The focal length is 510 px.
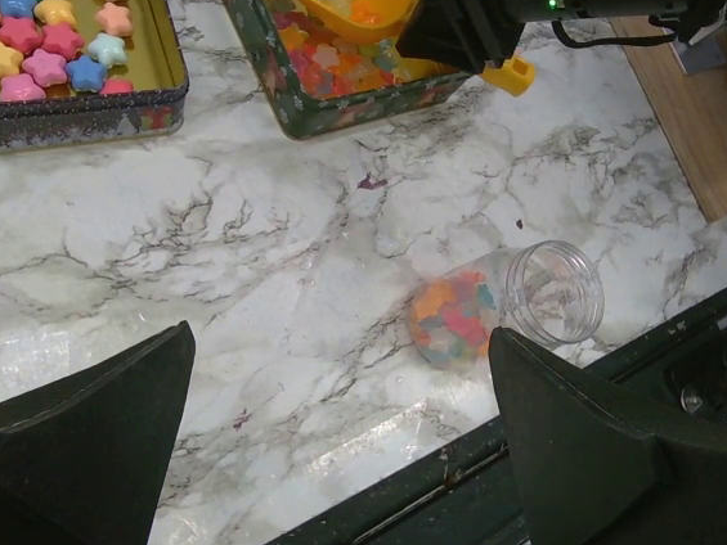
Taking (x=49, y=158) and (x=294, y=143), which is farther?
(x=294, y=143)

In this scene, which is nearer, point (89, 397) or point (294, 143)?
point (89, 397)

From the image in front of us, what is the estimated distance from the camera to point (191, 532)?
0.971ft

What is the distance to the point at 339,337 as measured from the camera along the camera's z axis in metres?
0.362

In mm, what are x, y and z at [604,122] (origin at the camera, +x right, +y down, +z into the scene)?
(259, -161, 539)

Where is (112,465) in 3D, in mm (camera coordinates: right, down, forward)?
(-51, 39, 100)

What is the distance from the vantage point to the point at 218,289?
0.337 metres

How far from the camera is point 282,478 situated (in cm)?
32.4

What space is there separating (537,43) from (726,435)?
1.782 feet

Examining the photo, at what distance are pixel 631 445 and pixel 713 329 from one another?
0.571 meters

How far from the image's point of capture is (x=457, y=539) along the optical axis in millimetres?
362

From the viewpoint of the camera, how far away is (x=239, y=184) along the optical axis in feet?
1.182

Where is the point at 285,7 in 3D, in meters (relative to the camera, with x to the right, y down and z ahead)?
(-0.061, -0.206, 0.389)

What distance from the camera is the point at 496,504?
38.0 cm

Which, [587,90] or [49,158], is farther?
[587,90]

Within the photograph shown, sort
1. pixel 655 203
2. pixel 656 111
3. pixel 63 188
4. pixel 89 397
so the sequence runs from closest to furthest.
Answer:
pixel 89 397
pixel 63 188
pixel 655 203
pixel 656 111

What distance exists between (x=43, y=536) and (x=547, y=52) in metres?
0.583

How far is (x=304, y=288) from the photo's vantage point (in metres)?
0.360

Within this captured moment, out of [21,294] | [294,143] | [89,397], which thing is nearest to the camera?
[89,397]

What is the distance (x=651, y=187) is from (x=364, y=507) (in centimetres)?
45.1

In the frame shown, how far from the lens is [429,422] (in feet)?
1.226

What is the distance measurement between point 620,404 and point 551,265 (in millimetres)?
213

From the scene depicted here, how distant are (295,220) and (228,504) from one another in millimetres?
194
